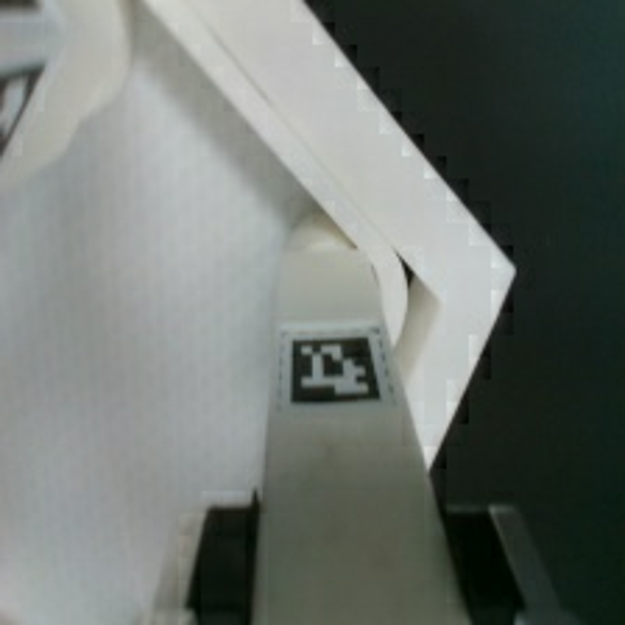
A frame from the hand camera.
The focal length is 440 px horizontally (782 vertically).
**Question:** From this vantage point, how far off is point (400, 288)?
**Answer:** 0.164m

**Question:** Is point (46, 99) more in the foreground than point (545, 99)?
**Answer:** Yes

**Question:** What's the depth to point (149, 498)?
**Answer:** 0.202m

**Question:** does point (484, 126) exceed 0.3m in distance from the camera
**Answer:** No

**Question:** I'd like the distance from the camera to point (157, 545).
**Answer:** 0.207m

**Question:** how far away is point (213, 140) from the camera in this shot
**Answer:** 0.176m

